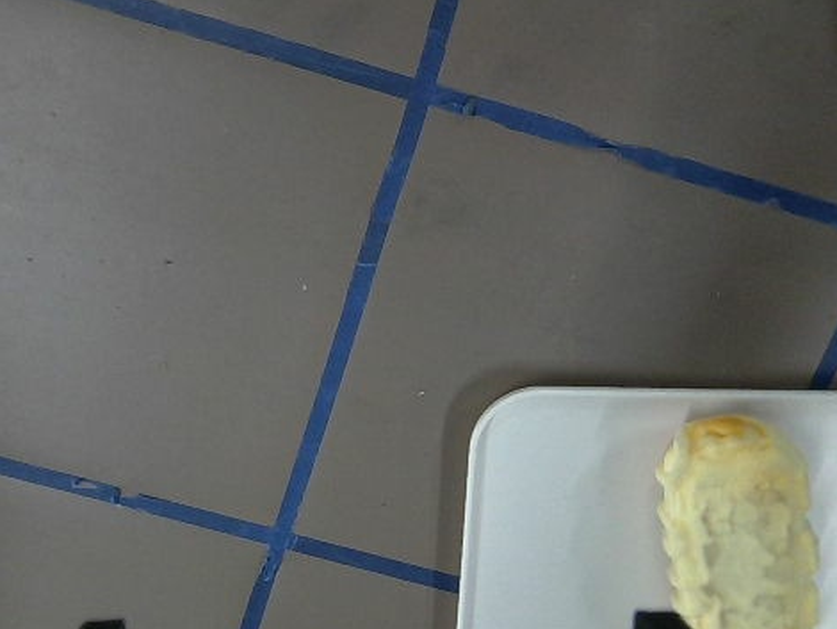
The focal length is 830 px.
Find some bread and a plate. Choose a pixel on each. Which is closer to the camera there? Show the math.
Bread: pixel (739, 540), depth ≈ 38.7 cm
Plate: pixel (561, 562), depth ≈ 43.5 cm
Depths: 38.7 < 43.5
Closer to the camera: bread
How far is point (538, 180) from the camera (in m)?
0.39
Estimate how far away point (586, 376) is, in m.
0.41
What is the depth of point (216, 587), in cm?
44.4
